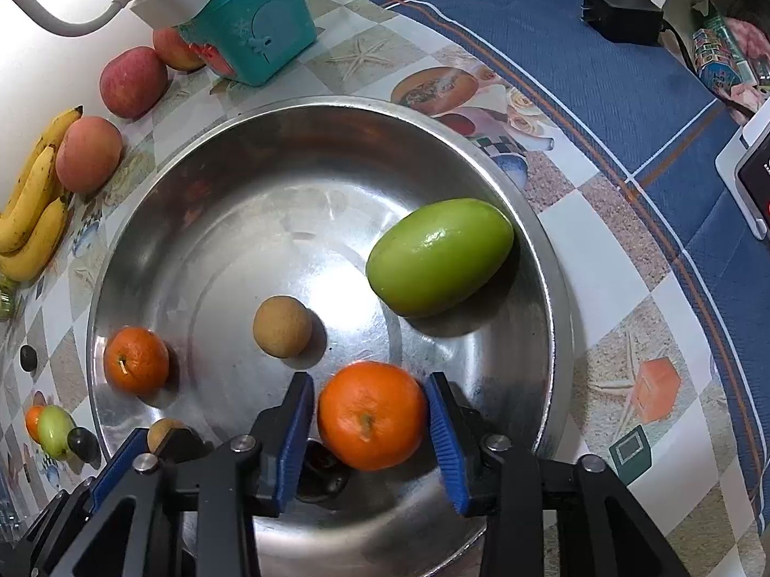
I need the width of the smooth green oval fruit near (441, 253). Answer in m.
0.034 m wide.
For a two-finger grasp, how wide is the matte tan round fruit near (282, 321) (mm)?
Close to 24 mm.
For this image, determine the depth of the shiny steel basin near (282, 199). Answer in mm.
It's about 159 mm away.
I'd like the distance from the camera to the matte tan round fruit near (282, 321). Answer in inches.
4.9 in, roughly.
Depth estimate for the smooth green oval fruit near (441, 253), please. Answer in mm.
Maybe 101 mm.
